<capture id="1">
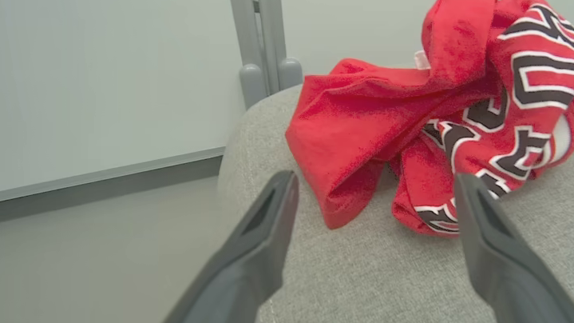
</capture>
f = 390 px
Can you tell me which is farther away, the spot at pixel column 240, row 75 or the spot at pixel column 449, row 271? The spot at pixel column 240, row 75.
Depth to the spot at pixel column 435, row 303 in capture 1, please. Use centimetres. 18.9 centimeters.
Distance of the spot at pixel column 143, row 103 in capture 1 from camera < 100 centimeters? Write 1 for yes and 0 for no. 1
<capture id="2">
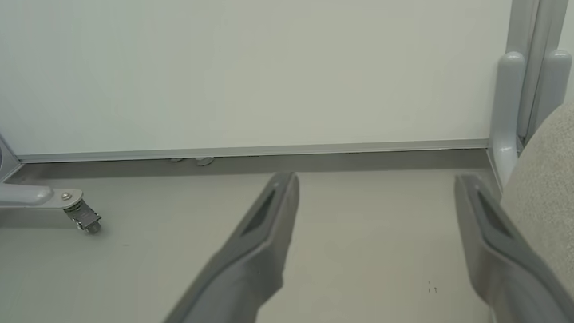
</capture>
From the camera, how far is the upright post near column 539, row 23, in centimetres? 49.7 centimeters.
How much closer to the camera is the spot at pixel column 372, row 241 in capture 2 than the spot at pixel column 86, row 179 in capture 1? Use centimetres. 16.1 centimeters.
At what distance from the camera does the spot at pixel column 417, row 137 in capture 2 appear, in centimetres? 65.6 centimeters.
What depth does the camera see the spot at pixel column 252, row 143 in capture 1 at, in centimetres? 35.5 centimeters.
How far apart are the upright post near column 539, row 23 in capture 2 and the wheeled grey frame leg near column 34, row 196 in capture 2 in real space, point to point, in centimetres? 86.0 centimeters.
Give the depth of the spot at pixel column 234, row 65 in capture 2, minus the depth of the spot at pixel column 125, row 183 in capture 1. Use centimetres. -19.2 centimeters.
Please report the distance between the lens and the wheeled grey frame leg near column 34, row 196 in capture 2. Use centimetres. 74.9 centimeters.
